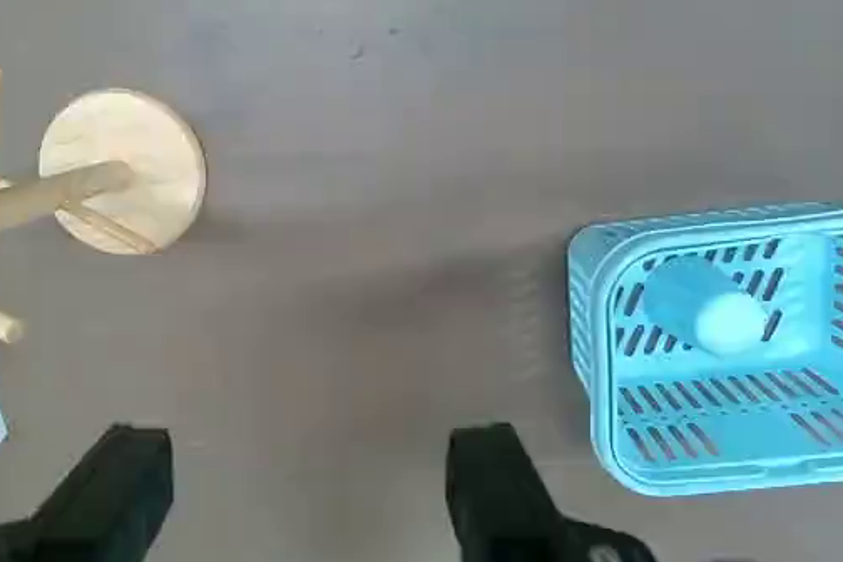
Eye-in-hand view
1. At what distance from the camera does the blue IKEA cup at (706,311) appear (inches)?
Depth: 20.3in.
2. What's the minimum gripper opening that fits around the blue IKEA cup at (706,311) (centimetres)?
Best guess: 6.4cm.
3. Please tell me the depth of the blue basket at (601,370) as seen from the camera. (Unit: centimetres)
Around 46.8cm.
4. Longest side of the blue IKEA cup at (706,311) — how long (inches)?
Somewhere around 4.2in.
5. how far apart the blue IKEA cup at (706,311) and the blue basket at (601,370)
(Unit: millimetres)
They're about 119mm apart.
